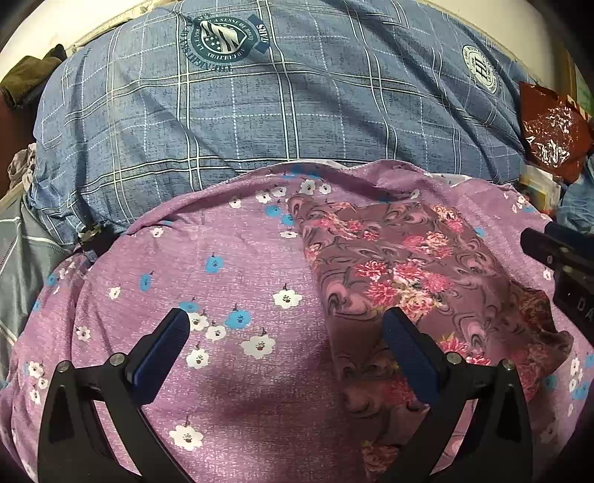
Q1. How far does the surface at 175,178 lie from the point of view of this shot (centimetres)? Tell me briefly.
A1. The surface at 175,178 sits 29.7 cm from the camera.

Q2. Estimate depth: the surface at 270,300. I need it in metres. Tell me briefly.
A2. The surface at 270,300 has a depth from the camera of 0.203 m.

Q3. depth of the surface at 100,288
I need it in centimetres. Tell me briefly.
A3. The surface at 100,288 sits 21.4 cm from the camera.

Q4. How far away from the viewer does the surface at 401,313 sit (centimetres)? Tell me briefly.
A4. Looking through the camera, the surface at 401,313 is about 9.4 cm away.

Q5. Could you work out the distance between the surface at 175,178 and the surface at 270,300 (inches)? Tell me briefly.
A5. Going straight from the surface at 175,178 to the surface at 270,300 covers 9.0 in.

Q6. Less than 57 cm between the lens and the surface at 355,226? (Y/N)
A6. Y

